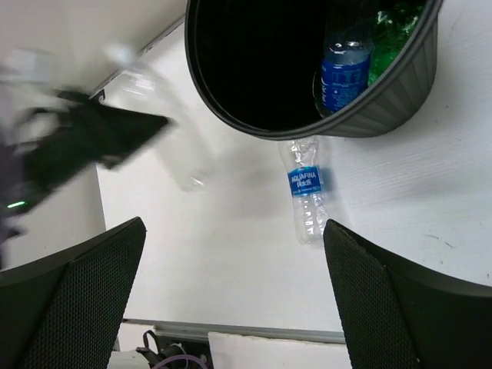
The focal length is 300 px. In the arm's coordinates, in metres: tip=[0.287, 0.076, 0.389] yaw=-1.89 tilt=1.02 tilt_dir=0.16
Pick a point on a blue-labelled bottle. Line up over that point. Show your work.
Blue-labelled bottle: pixel (347, 49)
Going straight down, the gripper lands at: (393, 194)
Error right in the image ≈ -0.032 m
Error up in the image ≈ 0.182 m
Image right, in the arm's axes = (cos(yaw), sin(yaw)) = (cos(-1.89), sin(-1.89)) = (-0.314, -0.949)
Image up, in the arm's axes = (-sin(yaw), cos(yaw)) = (0.949, -0.314)
Move = error right * image right + error up * image up = -0.032 * (-0.314, -0.949) + 0.182 * (0.949, -0.314) = (0.183, -0.027) m
Target = tip + move = (0.287, 0.076) + (0.183, -0.027) = (0.470, 0.049) m
Length of the move = sqrt(0.183^2 + (-0.027)^2) = 0.185 m
Already lined up (within 0.02 m)? 0.185 >= 0.02, so no
